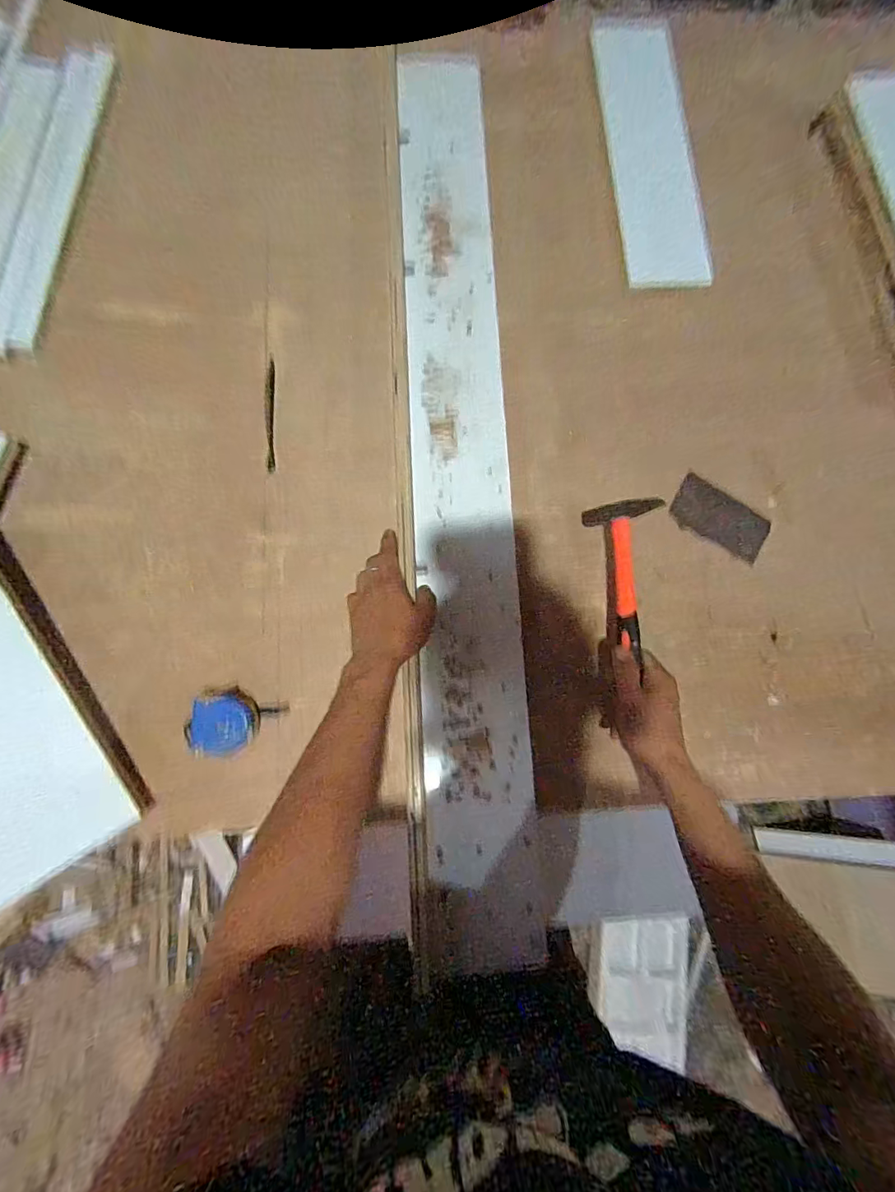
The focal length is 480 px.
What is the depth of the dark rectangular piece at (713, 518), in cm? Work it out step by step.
Endpoints: (675, 494), (765, 542)
Real span ≈ 13.4 cm
Span in the image = sqrt((765 - 675)^2 + (542 - 494)^2) = 102 px
Depth = focal length * real span / span in the image = 480 * 13.4 / 102 = 63.1 cm
